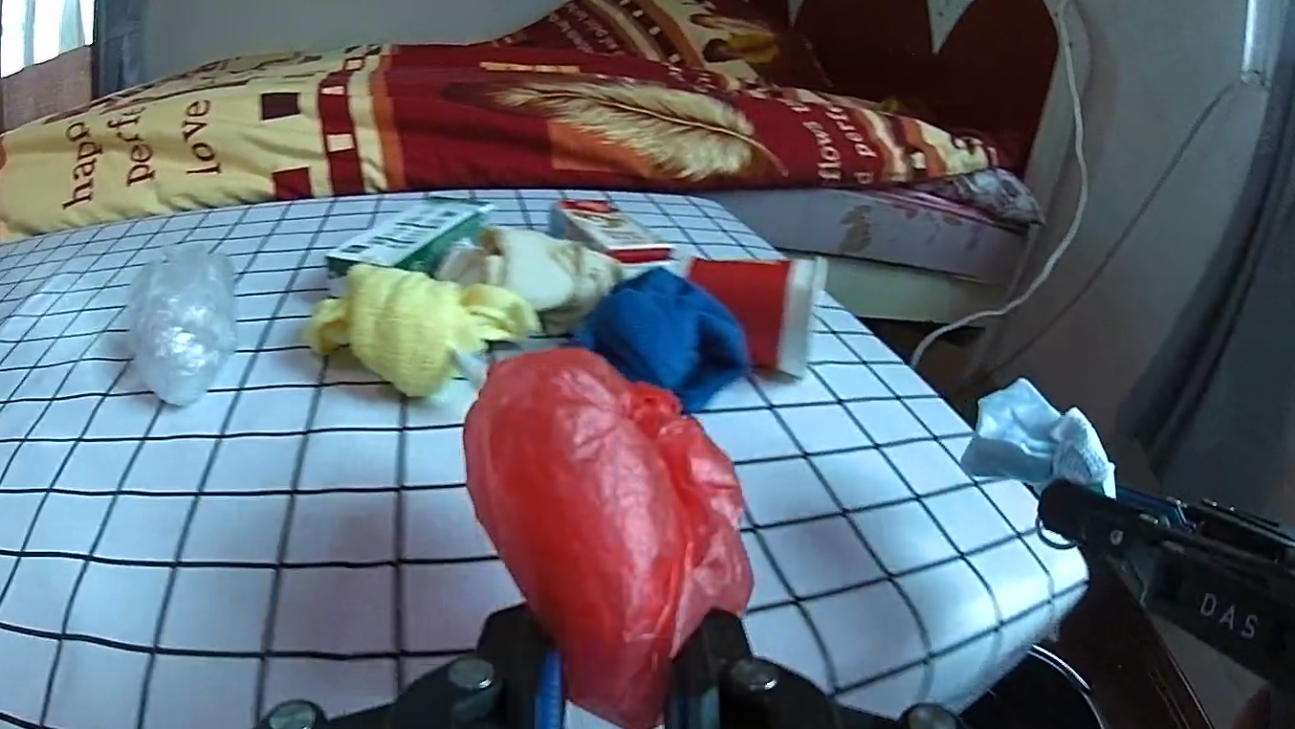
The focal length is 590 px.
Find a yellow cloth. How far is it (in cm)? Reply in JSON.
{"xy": [418, 326], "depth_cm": 24.5}
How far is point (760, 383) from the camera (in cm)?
31.7
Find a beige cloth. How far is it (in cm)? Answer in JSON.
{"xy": [552, 264], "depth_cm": 30.7}
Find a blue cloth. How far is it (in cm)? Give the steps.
Location: (676, 336)
Opposite edges: (604, 295), (740, 380)
Apparent size = √((740 - 604)² + (380 - 295)²) = 160 px
Actual size ≈ 7.7 cm
Distance = focal length · actual size / apparent size = 590 · 7.7 / 160 = 28.4 cm
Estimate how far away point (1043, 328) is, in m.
0.874
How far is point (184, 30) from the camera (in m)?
1.289
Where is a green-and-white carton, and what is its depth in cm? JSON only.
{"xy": [408, 240], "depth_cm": 33.6}
